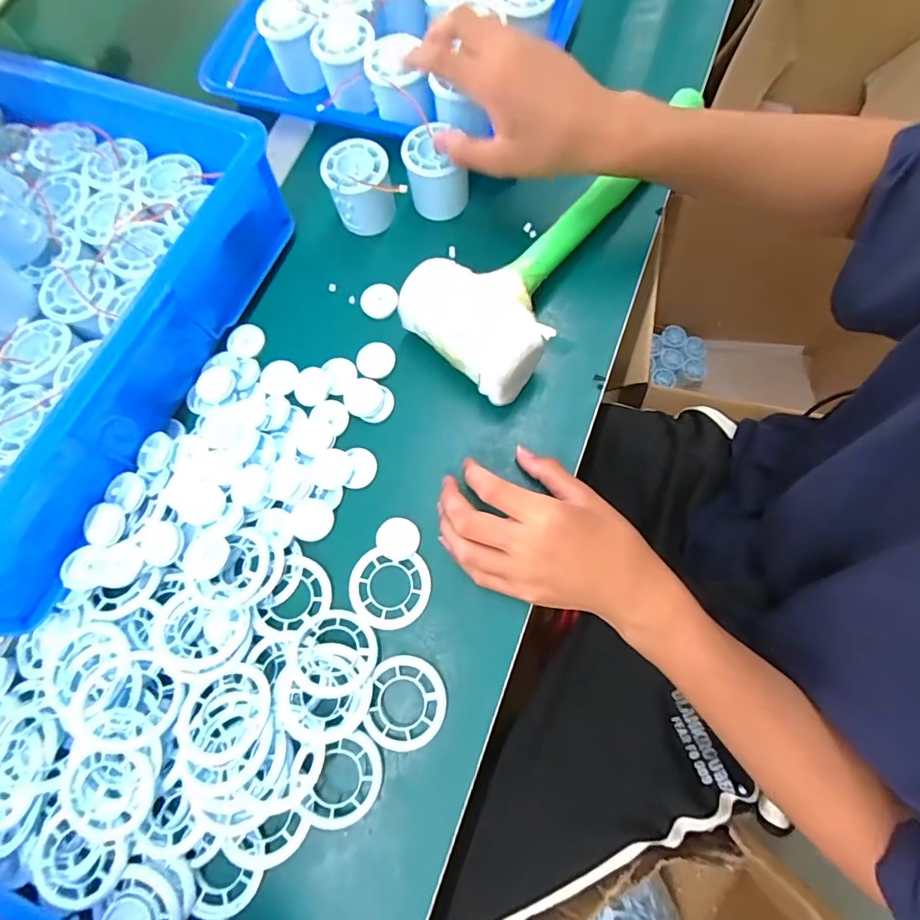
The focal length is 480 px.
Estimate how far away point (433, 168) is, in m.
0.393
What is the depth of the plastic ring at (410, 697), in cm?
32.4
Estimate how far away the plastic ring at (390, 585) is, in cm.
34.7
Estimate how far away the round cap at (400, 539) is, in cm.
35.4
